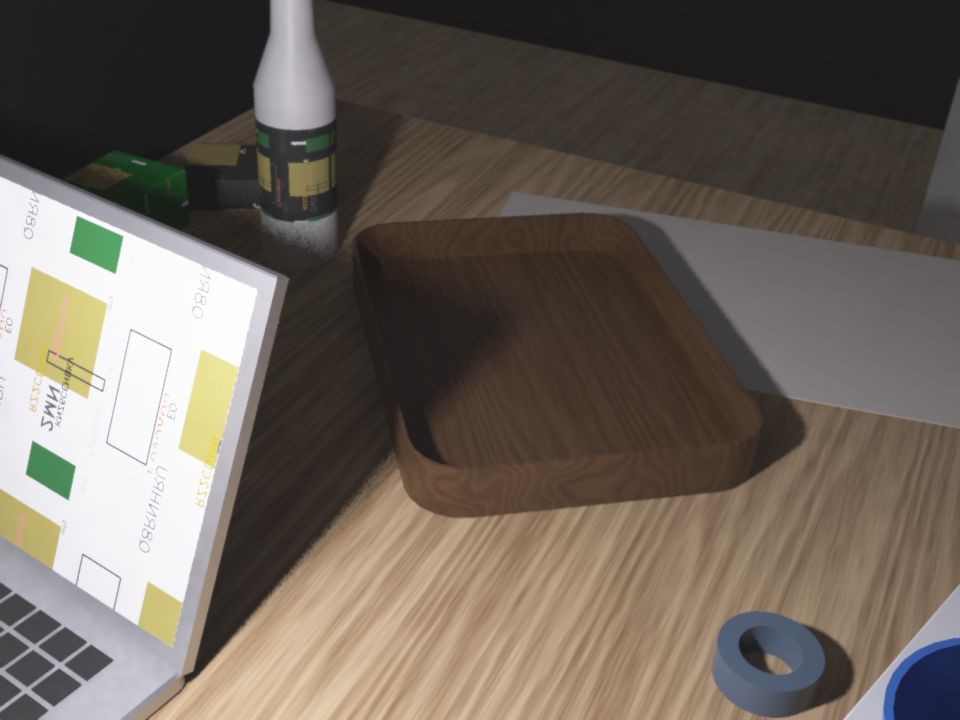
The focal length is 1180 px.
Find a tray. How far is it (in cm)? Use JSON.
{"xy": [544, 367], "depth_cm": 81.7}
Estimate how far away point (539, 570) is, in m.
0.655
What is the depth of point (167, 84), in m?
1.070
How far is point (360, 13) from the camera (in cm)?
449.7
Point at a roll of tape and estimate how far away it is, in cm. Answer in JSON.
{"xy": [760, 684], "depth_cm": 57.0}
